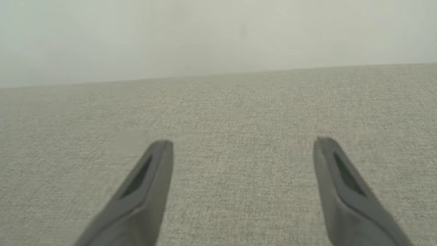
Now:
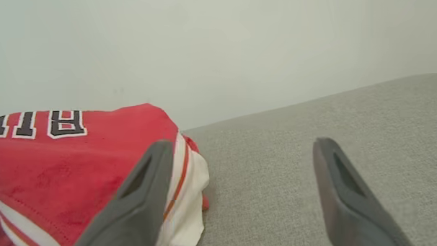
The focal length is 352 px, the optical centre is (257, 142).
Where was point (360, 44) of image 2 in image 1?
out of view
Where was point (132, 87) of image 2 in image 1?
[233, 7]
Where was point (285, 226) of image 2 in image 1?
out of view
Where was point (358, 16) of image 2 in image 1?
out of view
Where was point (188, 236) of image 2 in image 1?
hidden
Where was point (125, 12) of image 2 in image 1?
out of view
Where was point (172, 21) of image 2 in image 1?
out of view
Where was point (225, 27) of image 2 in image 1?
out of view
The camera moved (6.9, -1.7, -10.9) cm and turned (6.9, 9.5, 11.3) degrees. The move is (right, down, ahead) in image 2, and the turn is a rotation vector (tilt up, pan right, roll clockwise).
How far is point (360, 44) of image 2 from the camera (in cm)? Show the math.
Match in image 1: out of view, so can't triangulate
Estimated depth ≈ 59.9 cm
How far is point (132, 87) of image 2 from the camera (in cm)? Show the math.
Match in image 1: (233, 7)
Lens distortion: small
Without the rotation = (233, 7) rotated by (-6.9, -9.5, -11.3) degrees = (153, 63)
Disparity in y = 63 − 87 = -24 px
Pixels from centre = 63 − 142 = -79 px
Depth = (focal length × move down − pixels from centre × move ahead) ÷ disparity = (352 × (-1.7) − (-79) × (-10.9)) ÷ (-24) = (-598.4 − 861.1) ÷ (-24) = -1459.5 ÷ (-24) = 60.8 cm
